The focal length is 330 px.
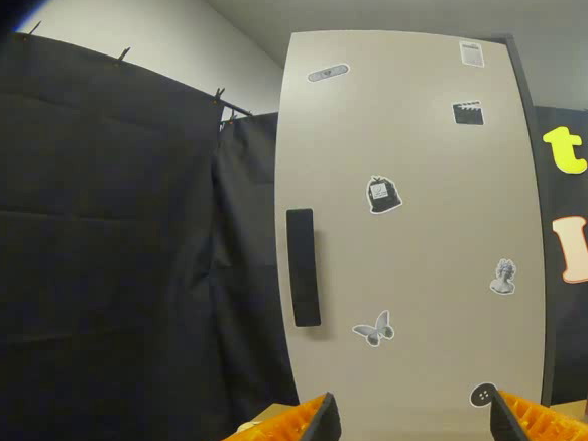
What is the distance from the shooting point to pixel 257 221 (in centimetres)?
122.3

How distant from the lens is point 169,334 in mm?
982

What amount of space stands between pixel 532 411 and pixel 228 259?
1.17 m

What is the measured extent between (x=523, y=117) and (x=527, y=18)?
104.62 inches

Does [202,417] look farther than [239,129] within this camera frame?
No

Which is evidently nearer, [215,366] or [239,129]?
[215,366]

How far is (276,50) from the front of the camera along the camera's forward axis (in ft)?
8.86

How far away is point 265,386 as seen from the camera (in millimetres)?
1023

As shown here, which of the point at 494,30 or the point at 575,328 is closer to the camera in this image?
the point at 575,328

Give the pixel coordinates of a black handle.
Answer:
(304, 268)

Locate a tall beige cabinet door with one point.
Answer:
[412,254]

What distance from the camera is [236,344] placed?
1.08 meters

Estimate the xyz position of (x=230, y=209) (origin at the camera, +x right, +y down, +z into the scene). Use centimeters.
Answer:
(-24.7, -5.2, 125.6)

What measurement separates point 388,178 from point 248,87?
7.873 ft

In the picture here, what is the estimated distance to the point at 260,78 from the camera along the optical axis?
2.57 metres

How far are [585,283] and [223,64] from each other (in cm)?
260.2

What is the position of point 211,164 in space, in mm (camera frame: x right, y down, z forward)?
(-366, -268, 1371)

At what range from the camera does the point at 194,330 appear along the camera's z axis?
105.3 centimetres

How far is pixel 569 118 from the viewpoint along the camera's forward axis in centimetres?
109.5
